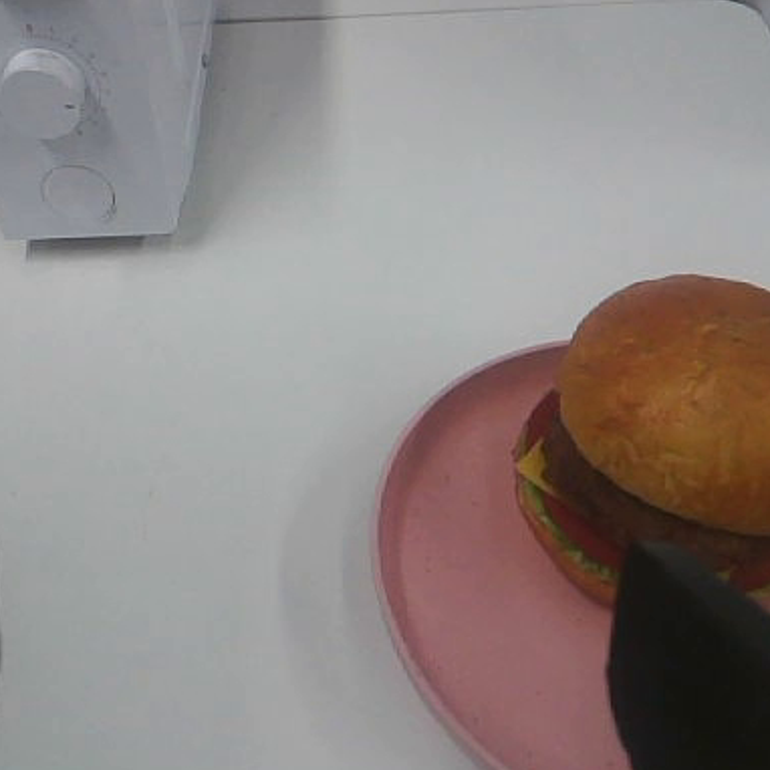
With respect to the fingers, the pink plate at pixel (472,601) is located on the right.
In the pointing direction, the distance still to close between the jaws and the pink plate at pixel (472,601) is 8 in.
